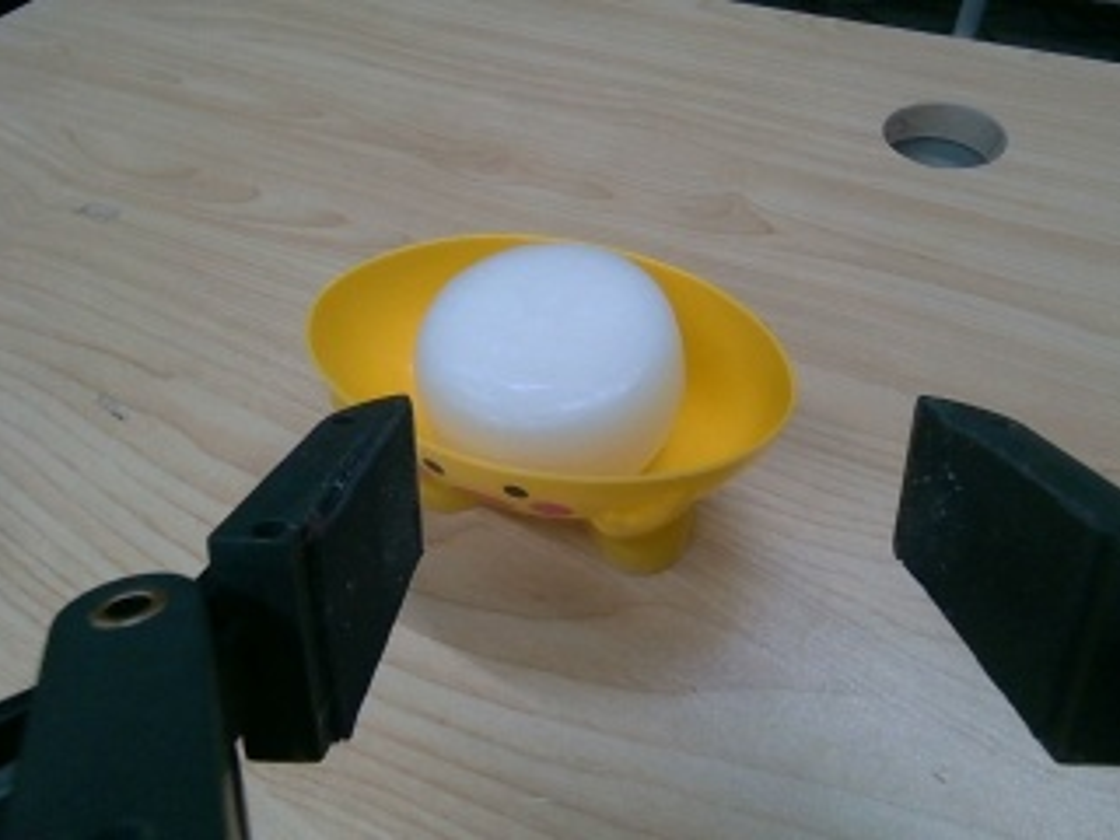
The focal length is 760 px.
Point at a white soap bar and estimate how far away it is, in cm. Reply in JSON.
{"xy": [551, 365], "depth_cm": 17.2}
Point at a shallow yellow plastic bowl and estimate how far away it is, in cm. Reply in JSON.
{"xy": [372, 302], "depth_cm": 21.3}
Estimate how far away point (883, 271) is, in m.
0.28
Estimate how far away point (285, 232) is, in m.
0.32
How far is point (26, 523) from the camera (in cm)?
23.5
